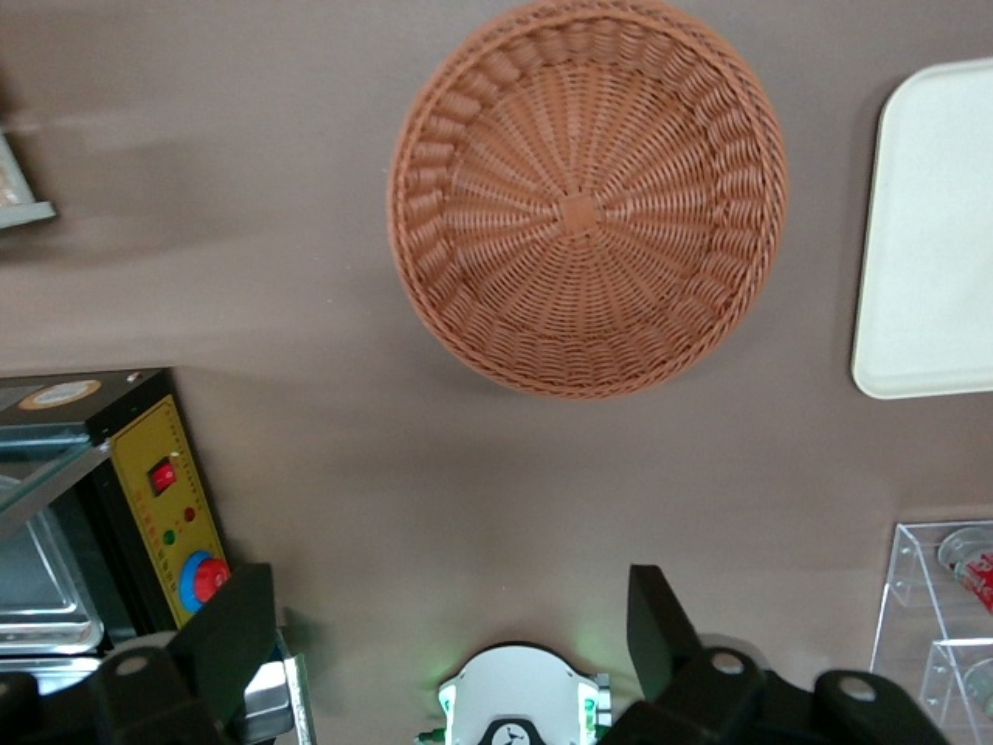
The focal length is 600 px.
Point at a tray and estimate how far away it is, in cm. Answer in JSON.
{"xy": [931, 233], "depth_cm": 48.4}
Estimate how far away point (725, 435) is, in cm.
57.0
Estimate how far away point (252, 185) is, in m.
0.505
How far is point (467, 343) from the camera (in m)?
0.496
